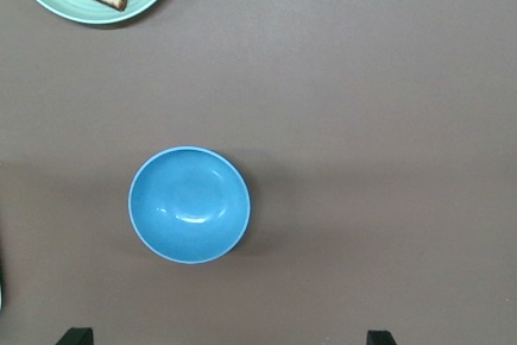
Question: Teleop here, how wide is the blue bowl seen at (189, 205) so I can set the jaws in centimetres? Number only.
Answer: 14.0

